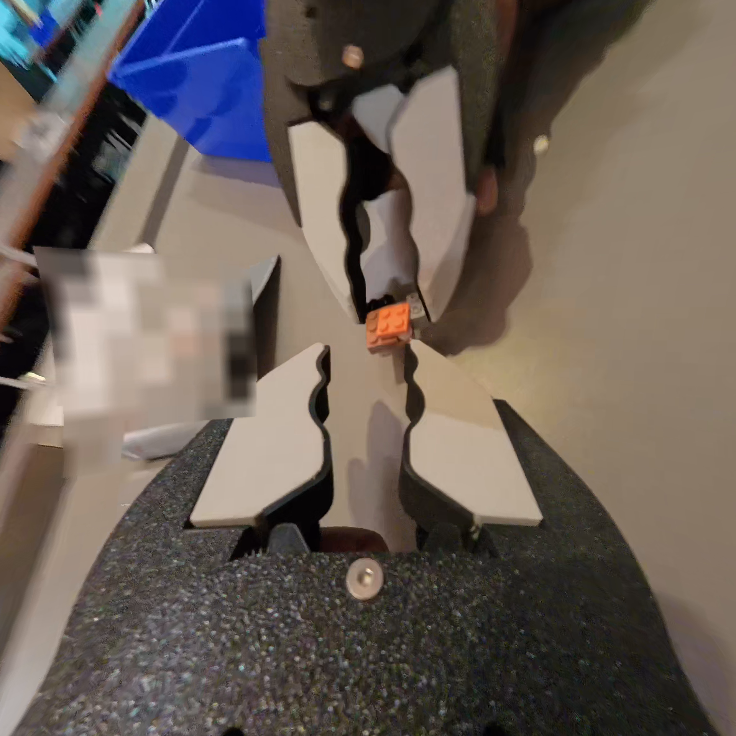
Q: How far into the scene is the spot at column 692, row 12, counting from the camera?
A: Close to 17.9 centimetres.
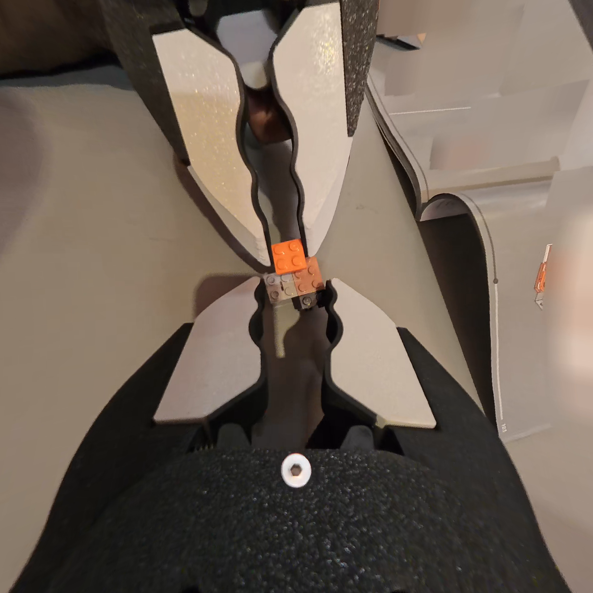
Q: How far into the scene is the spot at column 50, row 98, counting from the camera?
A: Close to 18.1 centimetres.
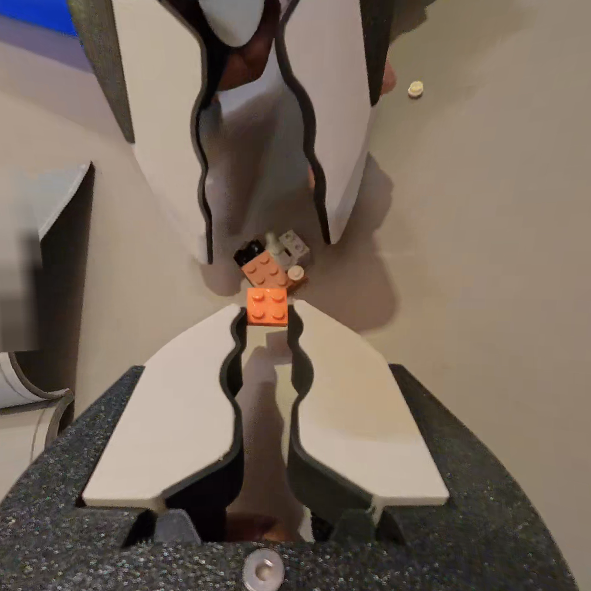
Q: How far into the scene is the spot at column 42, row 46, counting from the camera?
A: Close to 29.7 centimetres.
